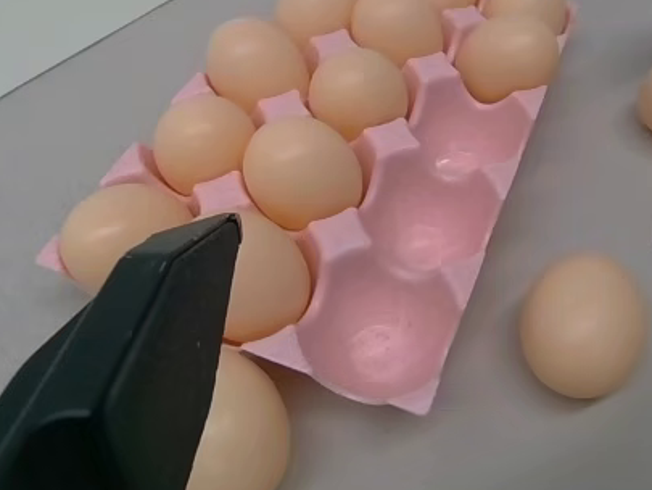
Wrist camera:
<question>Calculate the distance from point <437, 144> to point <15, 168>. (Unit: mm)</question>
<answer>Around 178 mm.</answer>
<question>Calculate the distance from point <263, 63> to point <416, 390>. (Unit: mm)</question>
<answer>Around 143 mm.</answer>
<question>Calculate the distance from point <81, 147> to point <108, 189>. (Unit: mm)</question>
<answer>Around 85 mm.</answer>
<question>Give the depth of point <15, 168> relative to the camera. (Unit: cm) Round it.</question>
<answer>28 cm from the camera.</answer>
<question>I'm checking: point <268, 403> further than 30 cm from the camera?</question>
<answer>No</answer>
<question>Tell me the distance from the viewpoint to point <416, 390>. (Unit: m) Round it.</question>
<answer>0.17 m or so.</answer>
